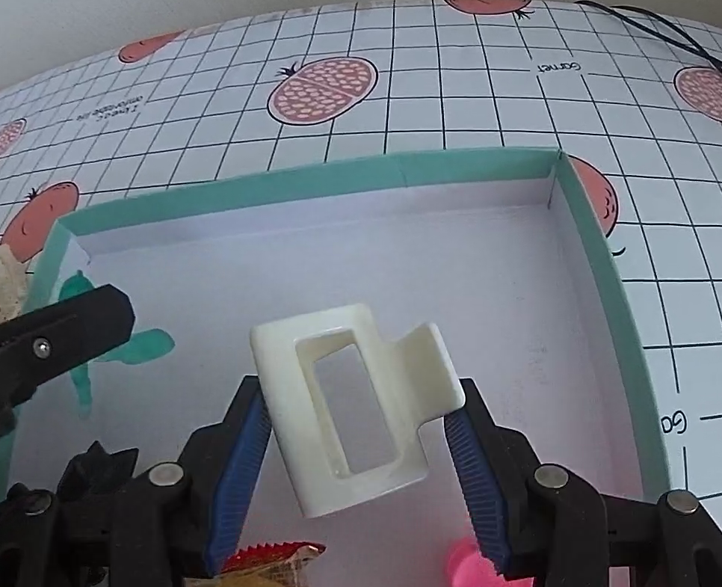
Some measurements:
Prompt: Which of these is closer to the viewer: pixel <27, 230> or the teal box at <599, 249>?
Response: The teal box at <599, 249>.

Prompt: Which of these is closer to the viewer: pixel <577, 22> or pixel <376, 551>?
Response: Pixel <376, 551>.

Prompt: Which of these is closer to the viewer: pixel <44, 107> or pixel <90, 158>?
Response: Pixel <90, 158>.

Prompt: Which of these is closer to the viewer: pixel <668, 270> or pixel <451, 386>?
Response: Pixel <451, 386>.

